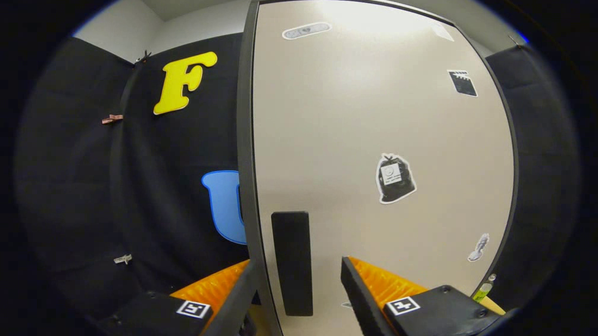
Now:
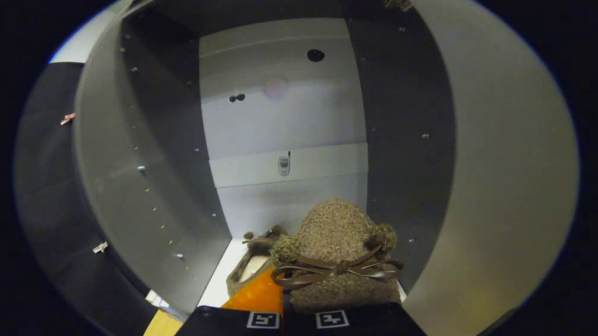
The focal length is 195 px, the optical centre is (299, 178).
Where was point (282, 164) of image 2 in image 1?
hidden
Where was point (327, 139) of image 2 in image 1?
hidden
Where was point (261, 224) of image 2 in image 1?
hidden
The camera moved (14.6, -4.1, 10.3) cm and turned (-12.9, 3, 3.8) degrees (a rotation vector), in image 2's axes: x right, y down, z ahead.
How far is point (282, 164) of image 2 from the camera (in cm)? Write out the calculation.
Match in image 1: hidden, so can't triangulate
Depth by eye ≈ 38.6 cm
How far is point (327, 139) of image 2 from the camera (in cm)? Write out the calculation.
Match in image 1: hidden, so can't triangulate
Depth by eye ≈ 36.9 cm
